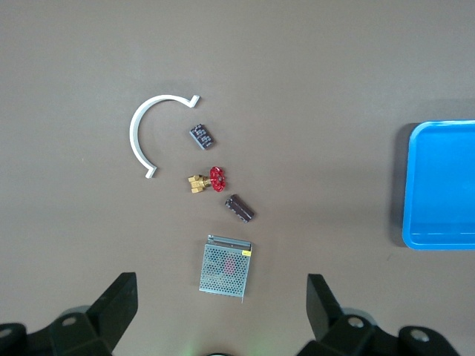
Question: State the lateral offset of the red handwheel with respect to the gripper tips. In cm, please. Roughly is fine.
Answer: The lateral move that lines the hand up with the red handwheel is 4cm to the left.

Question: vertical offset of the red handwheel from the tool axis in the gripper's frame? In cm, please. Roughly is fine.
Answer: To bring the jaws onto the red handwheel vertically in the wrist view, the gripper should travel 4cm up.

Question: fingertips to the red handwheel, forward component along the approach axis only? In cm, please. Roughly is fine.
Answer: Along where the gripper points, the separation between its tips and the red handwheel is 42cm.

